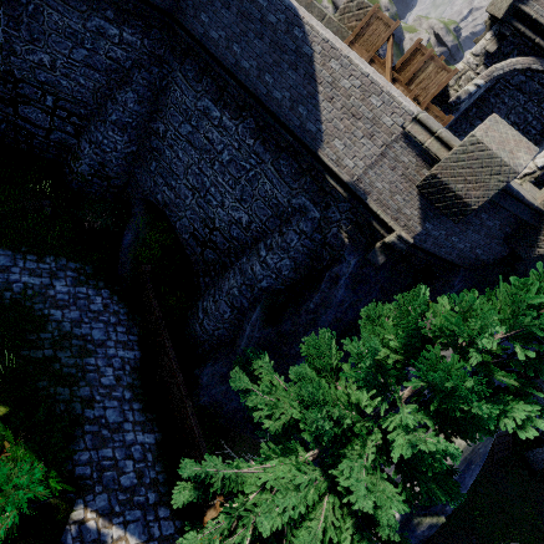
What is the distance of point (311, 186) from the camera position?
12.5 m

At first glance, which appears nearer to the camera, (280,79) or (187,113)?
(280,79)

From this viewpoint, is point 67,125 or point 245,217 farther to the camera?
point 67,125

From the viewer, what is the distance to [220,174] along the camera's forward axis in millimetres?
14112

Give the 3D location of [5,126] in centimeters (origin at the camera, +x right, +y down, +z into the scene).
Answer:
(-1079, -592, 1484)

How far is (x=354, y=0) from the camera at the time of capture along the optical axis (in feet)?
43.9

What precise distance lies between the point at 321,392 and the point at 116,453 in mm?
5792

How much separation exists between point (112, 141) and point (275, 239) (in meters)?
7.61

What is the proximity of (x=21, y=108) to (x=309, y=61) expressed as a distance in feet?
37.8

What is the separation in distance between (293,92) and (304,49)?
3.93ft

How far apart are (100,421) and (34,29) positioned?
12901mm

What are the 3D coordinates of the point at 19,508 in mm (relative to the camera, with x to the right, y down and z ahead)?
(-4283, 3934, 6940)

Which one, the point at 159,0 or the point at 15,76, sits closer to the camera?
the point at 159,0

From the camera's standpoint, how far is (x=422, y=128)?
395 inches

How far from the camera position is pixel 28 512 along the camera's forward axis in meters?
6.93

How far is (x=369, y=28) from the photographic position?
43.0 feet

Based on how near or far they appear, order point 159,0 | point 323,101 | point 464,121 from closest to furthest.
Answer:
point 323,101 → point 159,0 → point 464,121

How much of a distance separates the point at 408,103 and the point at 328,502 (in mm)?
9266

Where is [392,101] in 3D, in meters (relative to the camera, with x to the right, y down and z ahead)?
(3.10, -4.45, 10.08)

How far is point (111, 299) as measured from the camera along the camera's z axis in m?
14.0

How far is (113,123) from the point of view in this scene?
566 inches

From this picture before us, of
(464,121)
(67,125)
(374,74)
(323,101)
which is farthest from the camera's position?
(464,121)

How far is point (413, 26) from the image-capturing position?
6952 cm
